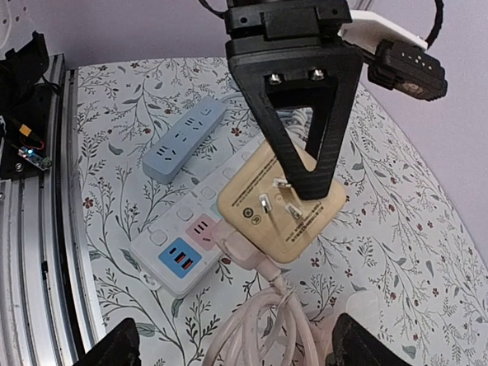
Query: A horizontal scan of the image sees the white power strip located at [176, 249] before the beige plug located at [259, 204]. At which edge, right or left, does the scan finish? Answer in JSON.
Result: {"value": "right"}
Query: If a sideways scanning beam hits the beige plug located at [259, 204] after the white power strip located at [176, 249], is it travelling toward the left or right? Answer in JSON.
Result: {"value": "right"}
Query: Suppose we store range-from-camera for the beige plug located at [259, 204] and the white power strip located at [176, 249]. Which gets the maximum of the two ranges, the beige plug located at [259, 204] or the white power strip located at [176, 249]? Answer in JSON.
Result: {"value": "the white power strip"}
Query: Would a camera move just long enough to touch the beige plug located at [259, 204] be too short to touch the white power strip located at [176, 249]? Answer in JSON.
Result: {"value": "yes"}
